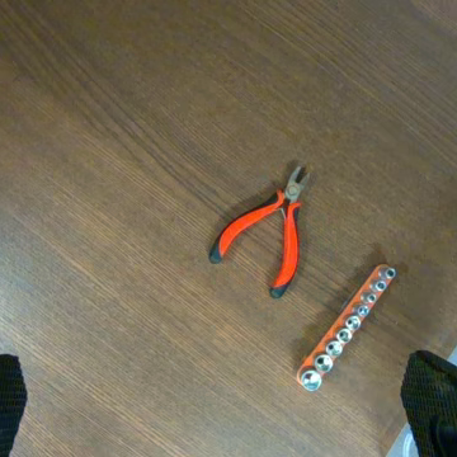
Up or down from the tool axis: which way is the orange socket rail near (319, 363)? Move down.
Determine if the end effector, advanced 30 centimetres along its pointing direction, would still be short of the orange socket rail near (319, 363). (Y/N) N
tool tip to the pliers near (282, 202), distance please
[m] That's about 0.26 metres.
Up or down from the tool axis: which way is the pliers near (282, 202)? Move the gripper down.
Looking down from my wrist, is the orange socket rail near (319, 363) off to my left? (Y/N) N
